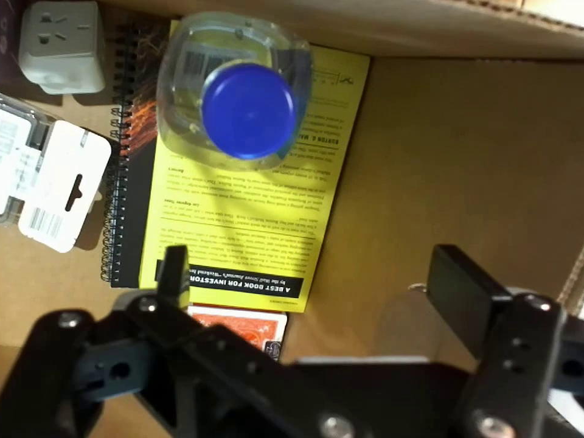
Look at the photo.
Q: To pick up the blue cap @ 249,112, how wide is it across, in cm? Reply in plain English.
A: To fit around the blue cap @ 249,112, the fingers should spread 2.9 centimeters.
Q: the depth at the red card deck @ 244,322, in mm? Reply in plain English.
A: Measured from the camera, the red card deck @ 244,322 is 408 millimeters away.
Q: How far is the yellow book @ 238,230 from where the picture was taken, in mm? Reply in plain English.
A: In this image, the depth of the yellow book @ 238,230 is roughly 349 millimeters.
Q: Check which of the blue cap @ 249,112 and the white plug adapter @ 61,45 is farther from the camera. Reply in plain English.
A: Between the blue cap @ 249,112 and the white plug adapter @ 61,45, the more distant from the lens is the white plug adapter.
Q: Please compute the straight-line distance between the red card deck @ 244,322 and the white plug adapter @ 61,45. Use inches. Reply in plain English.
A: The 3D distance between the red card deck @ 244,322 and the white plug adapter @ 61,45 comes to 10.6 inches.
